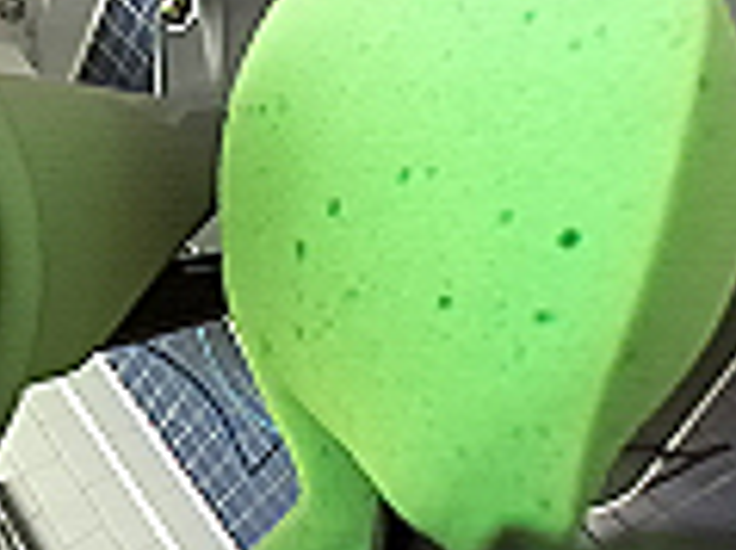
(1) Find the depth of the spot at (170, 58). Roughly is fine.
Solution: 60 cm or so.
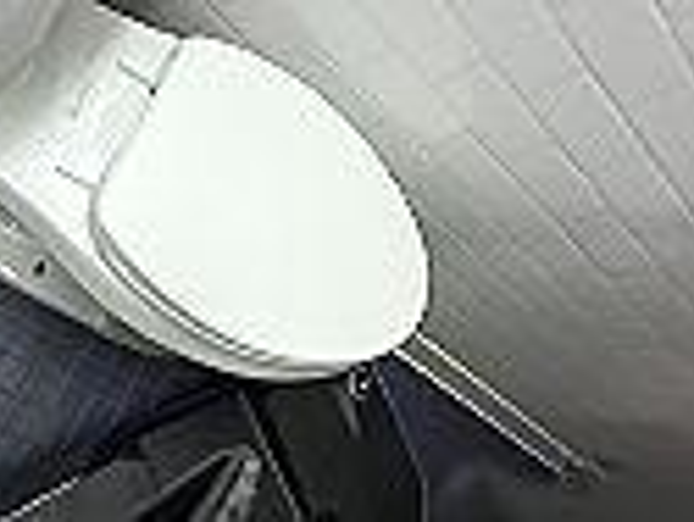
(2) Find the depth of the lid located at (269, 208). Roughly is fine.
Solution: 56 cm or so.
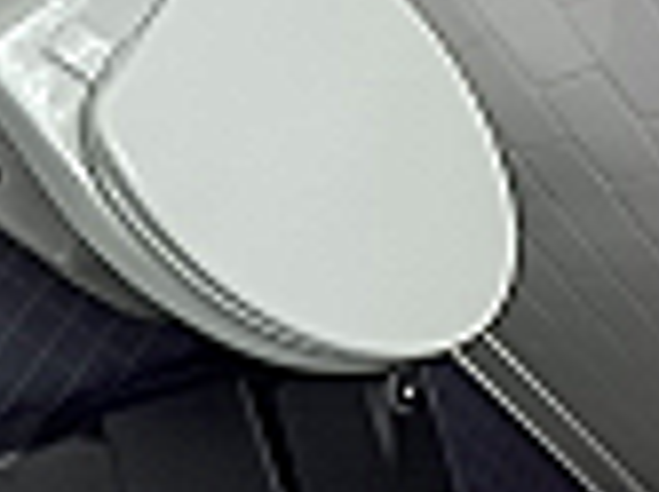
(3) Find the depth of the spot at (226, 297). Roughly is fine.
Solution: 55 cm or so.
